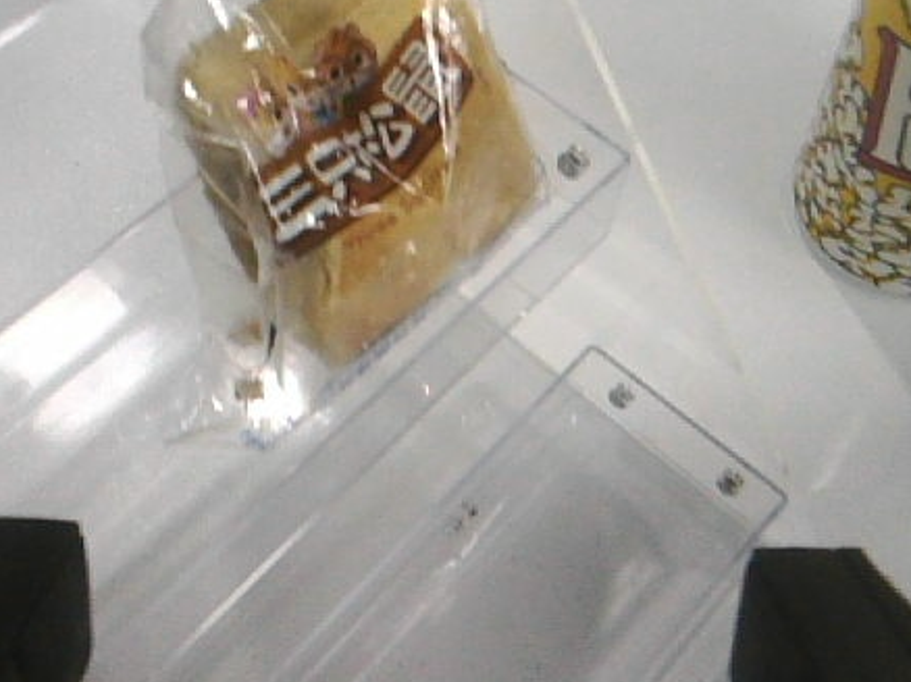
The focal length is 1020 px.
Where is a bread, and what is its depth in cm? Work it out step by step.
Position in the image: (356, 260)
Endpoints: (226, 230), (497, 54)
Size in pixels = sqrt((497 - 226)**2 + (230 - 54)**2) = 323 px
Physical size ~ 7.3 cm
Depth = focal length * physical size / size in pixels = 1020 * 7.3 / 323 = 23.1 cm
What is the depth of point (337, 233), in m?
0.220
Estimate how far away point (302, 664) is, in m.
0.327
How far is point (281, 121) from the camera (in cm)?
20.9
